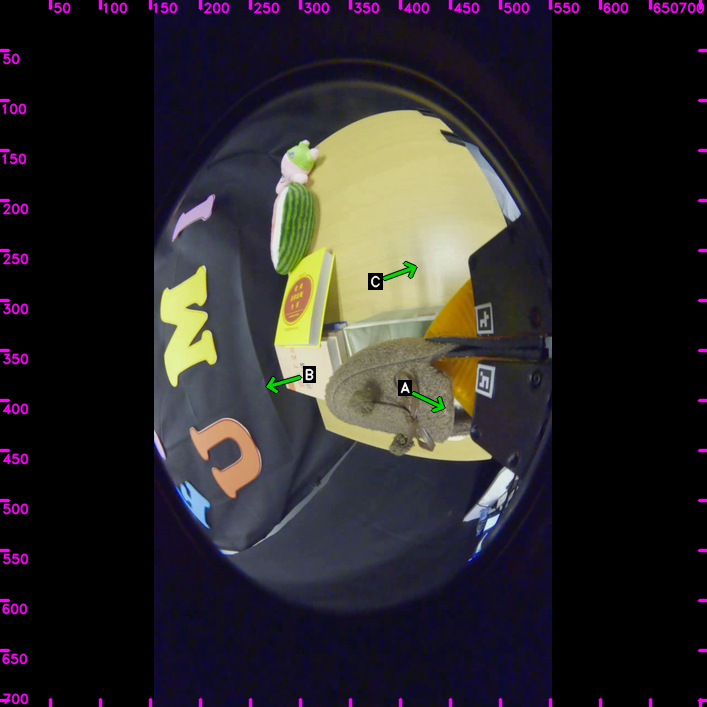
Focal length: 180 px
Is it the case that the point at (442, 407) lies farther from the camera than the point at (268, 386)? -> No
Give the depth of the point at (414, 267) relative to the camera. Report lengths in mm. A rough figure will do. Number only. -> 344
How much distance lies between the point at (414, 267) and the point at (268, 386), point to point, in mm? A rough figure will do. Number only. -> 628
